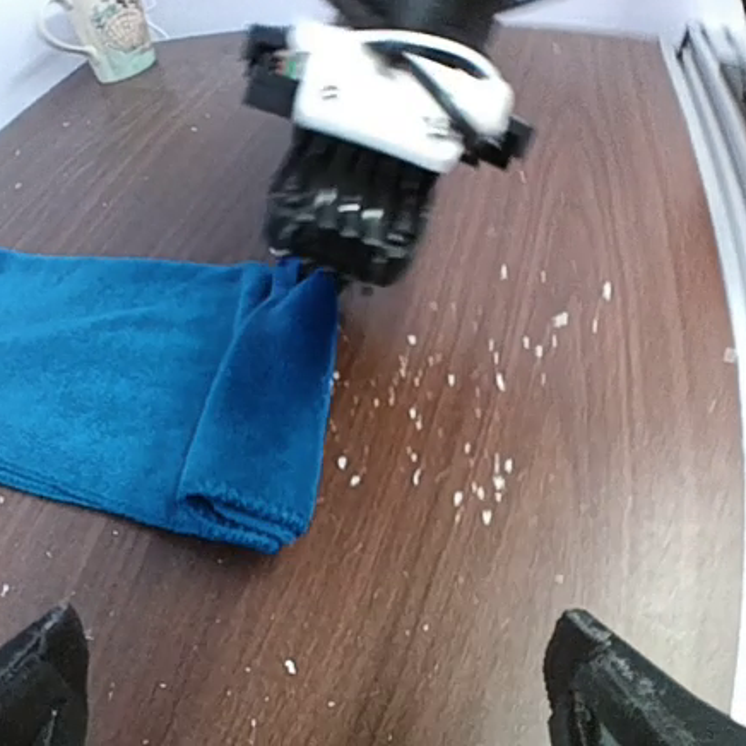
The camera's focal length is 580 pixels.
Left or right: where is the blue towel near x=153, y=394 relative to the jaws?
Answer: Left
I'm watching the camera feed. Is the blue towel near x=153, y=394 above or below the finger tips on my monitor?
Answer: Above
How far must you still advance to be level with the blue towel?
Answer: 16.2cm
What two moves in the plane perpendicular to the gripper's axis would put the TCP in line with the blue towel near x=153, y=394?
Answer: 7.5cm left and 3.6cm down
